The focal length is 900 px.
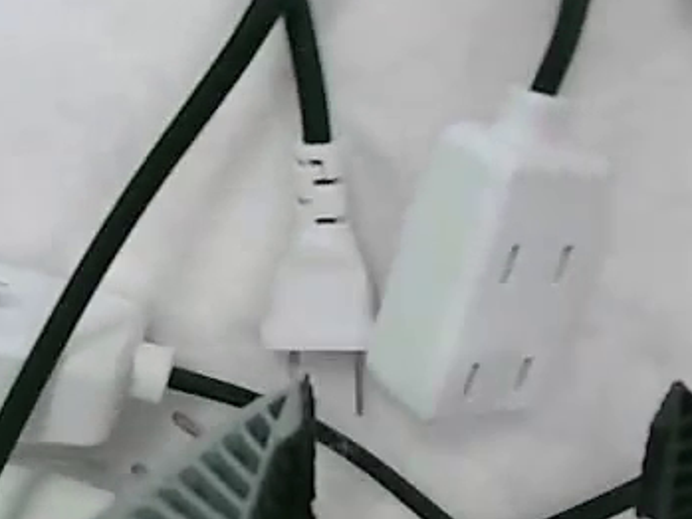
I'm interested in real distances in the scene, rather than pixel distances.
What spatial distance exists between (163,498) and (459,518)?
9.6 centimetres

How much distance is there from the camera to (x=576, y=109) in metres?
0.15

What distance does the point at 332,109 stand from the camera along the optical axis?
0.15 m

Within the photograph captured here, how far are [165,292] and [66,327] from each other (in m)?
0.02

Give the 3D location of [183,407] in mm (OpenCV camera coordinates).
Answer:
(-31, 28, 173)

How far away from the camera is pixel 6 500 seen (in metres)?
0.16

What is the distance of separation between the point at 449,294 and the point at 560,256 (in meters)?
0.02

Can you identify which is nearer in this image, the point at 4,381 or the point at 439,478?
the point at 4,381

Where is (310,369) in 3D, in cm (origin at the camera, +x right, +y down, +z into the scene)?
(-0.7, 2.1, 17.1)

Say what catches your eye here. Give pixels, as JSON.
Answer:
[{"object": "outlet blocks", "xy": [488, 272]}]

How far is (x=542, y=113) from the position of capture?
14.1cm

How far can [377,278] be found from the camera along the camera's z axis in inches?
6.45

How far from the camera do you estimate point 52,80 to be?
0.15m

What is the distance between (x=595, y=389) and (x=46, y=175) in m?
0.11

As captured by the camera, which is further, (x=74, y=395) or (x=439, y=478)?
(x=439, y=478)

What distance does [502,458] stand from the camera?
178 mm

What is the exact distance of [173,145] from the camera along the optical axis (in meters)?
0.14
